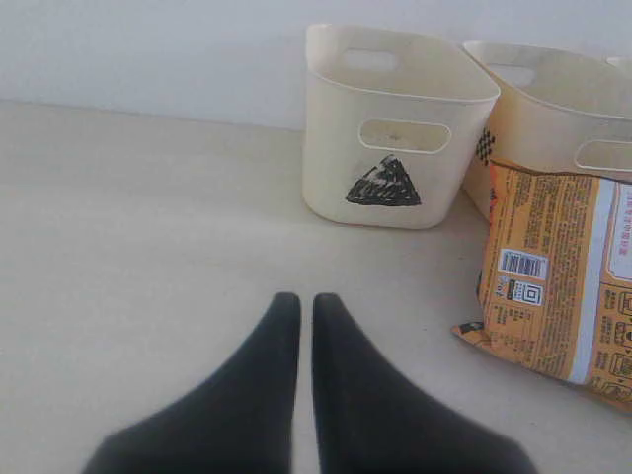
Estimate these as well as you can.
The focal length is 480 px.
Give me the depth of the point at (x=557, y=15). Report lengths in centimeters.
Around 60.3 cm.
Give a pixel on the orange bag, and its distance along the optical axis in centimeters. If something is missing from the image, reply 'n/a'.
(x=558, y=286), 30.9 cm
